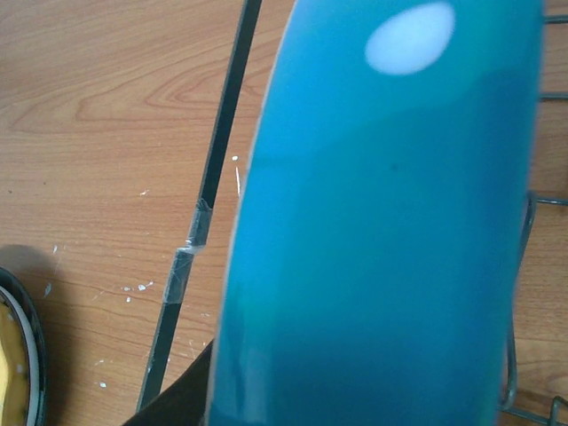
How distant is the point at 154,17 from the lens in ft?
1.09

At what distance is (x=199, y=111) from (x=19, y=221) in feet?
0.77

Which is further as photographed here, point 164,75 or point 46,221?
point 46,221

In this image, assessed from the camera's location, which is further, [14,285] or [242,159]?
[14,285]

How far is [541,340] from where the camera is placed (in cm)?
17.8

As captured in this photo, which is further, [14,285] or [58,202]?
[58,202]

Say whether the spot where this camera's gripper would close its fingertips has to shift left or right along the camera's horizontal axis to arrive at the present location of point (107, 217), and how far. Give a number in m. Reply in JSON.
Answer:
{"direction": "left", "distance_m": 0.159}

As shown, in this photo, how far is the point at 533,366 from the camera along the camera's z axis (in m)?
0.18

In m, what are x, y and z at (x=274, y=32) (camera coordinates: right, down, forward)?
(-0.007, -0.143, 0.276)

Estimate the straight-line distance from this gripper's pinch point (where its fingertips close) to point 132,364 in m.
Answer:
0.23

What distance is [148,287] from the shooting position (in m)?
0.28

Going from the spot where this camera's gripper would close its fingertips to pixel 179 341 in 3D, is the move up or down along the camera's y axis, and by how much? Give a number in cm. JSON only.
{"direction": "down", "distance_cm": 6.5}

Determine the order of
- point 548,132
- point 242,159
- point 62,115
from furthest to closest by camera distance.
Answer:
point 62,115, point 242,159, point 548,132

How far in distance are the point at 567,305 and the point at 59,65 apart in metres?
0.49

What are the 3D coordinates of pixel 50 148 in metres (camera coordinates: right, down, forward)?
(-0.243, -0.065, 0.357)

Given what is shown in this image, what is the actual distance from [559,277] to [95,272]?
33.4cm

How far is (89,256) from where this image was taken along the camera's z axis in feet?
1.02

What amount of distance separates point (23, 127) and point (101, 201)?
16.3 cm

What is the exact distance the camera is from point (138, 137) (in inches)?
12.29

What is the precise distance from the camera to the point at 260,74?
0.27m

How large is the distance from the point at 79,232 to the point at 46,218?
0.168ft

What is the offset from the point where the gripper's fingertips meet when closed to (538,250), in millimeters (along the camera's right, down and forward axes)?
(135, -11, 89)

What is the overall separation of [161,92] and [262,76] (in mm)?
100

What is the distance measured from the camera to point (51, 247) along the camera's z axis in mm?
331

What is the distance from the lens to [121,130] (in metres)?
0.32

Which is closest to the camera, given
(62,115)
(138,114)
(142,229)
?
(142,229)

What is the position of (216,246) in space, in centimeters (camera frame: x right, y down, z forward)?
(-5.1, 2.6, 26.1)
